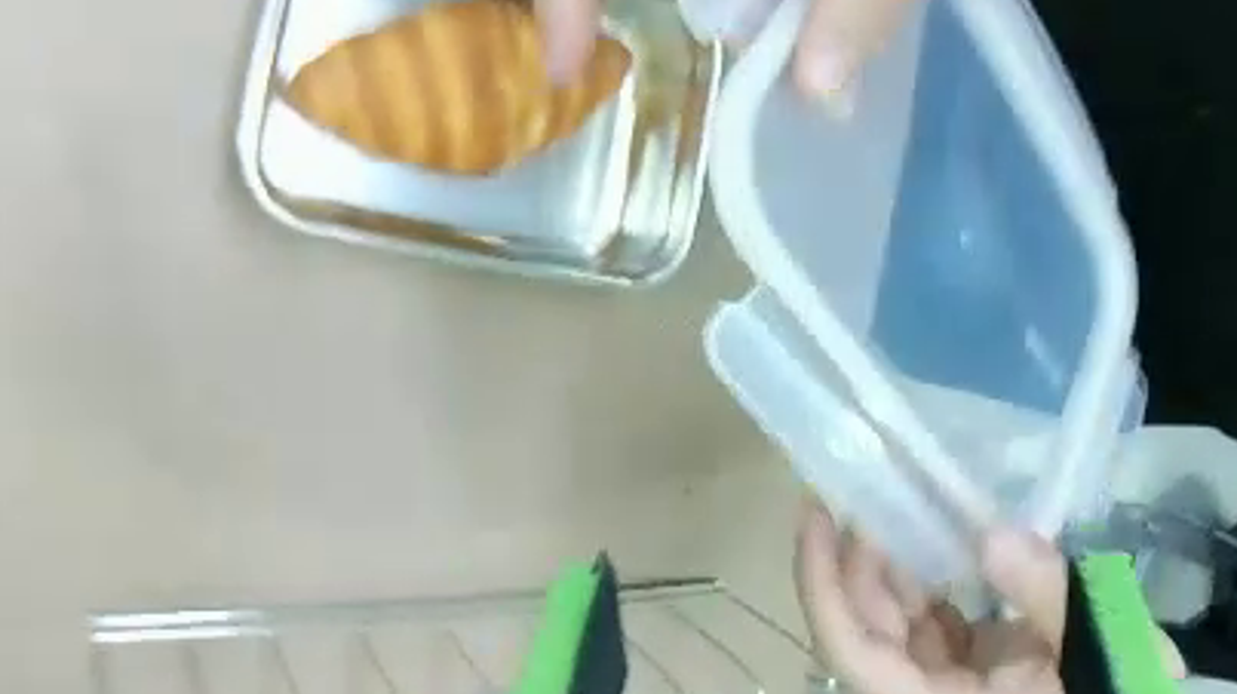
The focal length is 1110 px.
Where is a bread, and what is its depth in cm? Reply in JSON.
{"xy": [443, 90], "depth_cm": 41.0}
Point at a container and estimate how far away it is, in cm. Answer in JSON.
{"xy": [600, 207], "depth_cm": 49.5}
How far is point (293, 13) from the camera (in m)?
0.408
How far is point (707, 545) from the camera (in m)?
0.537
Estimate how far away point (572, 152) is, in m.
0.485
